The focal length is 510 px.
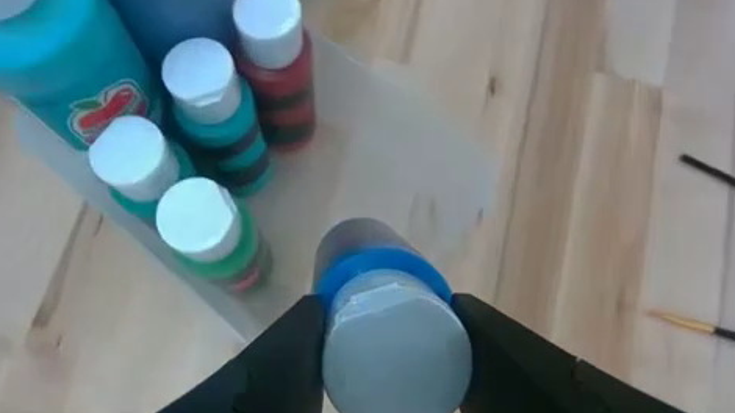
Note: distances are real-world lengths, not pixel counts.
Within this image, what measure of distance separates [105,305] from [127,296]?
0.012 metres

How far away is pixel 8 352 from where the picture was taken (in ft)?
0.805

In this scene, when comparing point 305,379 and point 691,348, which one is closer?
point 305,379

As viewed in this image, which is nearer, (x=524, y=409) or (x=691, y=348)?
(x=524, y=409)

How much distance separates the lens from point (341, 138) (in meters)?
0.294

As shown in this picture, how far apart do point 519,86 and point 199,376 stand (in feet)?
0.806

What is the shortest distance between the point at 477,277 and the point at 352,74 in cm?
14.0

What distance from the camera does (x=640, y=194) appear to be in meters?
0.296

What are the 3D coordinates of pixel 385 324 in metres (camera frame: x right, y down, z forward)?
(0.003, 0.021, 0.088)

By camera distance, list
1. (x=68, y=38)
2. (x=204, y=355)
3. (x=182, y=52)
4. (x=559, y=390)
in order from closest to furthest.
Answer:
(x=559, y=390), (x=68, y=38), (x=182, y=52), (x=204, y=355)

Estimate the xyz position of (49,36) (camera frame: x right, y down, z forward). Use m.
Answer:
(-0.096, -0.051, 0.150)

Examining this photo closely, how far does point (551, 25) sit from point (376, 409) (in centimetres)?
30.4

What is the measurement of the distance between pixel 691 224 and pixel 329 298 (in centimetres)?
27.1

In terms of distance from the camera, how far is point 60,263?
0.855 ft

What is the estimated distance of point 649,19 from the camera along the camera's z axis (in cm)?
33.4

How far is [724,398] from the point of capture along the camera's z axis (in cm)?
26.3

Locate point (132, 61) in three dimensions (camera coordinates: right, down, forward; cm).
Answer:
(-8.6, -5.3, 18.3)

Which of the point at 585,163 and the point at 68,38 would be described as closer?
the point at 68,38

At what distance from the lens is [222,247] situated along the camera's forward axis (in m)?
0.178

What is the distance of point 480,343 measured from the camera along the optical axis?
0.282ft

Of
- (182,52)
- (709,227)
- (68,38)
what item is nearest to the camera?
(68,38)

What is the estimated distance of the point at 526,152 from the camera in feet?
0.982

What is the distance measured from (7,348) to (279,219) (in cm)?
15.3
